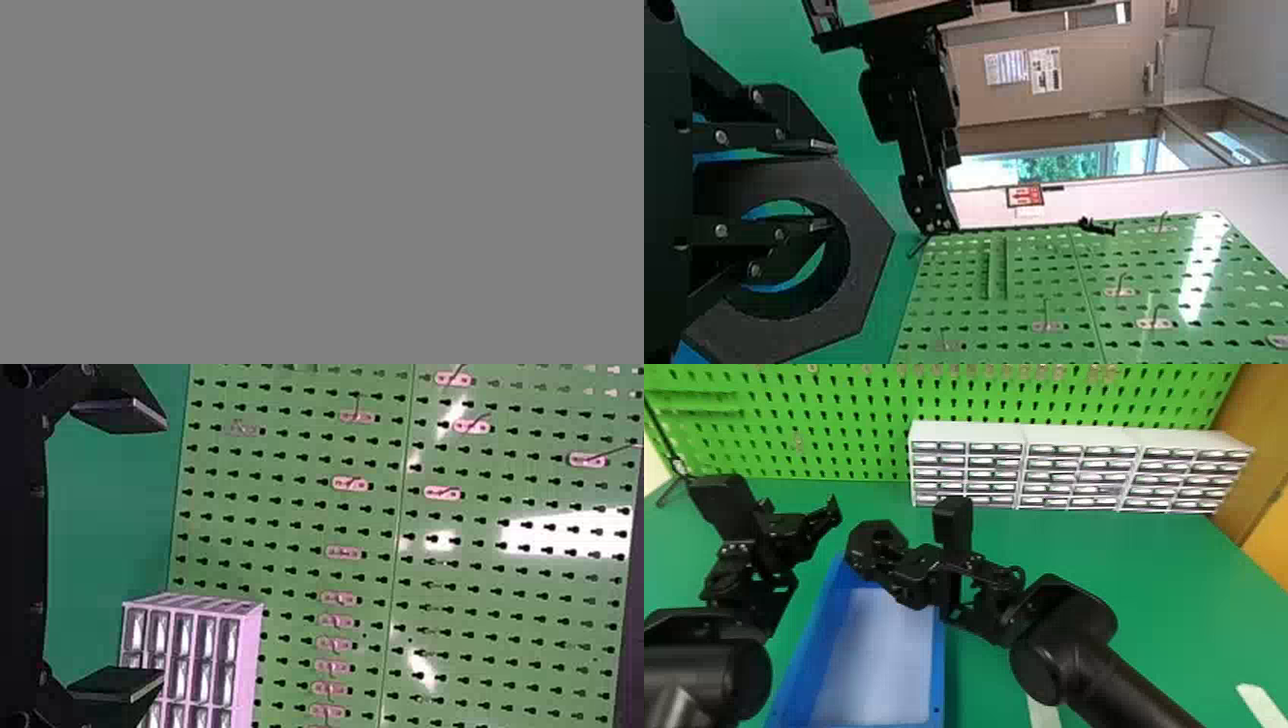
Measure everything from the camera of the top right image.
Q1. Tell which is farther away: the red sign @ (1024, 194) or the surface at (1086, 172).
A1. the surface at (1086, 172)

Q2. Tell which is farther away: the surface at (1170, 341) or the surface at (1220, 115).
A2. the surface at (1220, 115)

Q3. Tell which is farther away: the surface at (863, 349) or the surface at (1173, 234).
A3. the surface at (1173, 234)

